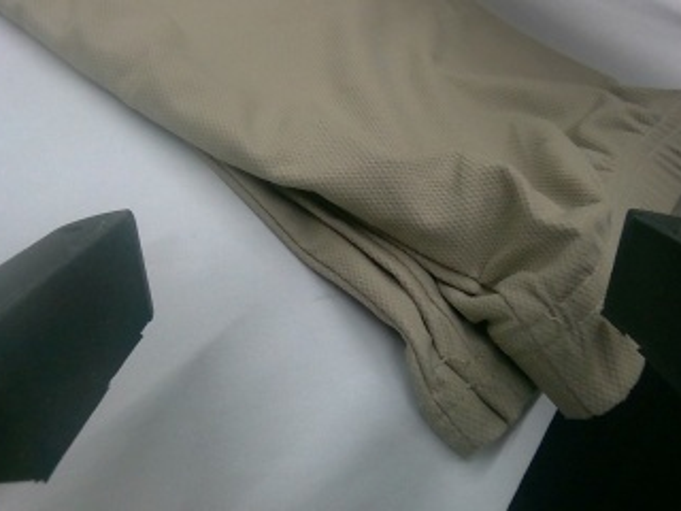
Query: Hey, which is nearer the camera, point (522, 139) or point (173, 333)?
Result: point (173, 333)
Query: camera to point (571, 343) distance pls
(Unit: centimetres) Just the number.
Result: 9.2
Query: How far into the scene is point (41, 143), counting from the camera (centimetres)? Just the number.
Result: 13.2
Query: How much distance lies between point (571, 343) and point (50, 133), point to point (centimetres)? Just the number.
Result: 14.7
Query: Could you check if point (203, 145) is closer to the camera than 20 cm? Reply YES or NO.
Result: YES.
Query: Tell me how far into the scene point (186, 96) sits, measured from the camera. (Unit: centimetres) Just the number.
Result: 13.8
